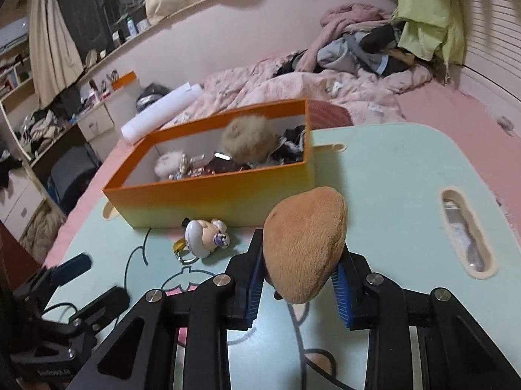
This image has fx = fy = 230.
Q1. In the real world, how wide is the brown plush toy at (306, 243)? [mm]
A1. 35 mm

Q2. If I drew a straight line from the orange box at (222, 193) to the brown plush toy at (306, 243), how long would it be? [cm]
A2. 11.1 cm

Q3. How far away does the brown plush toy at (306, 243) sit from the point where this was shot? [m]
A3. 0.087 m

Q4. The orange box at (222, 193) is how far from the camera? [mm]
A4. 178 mm

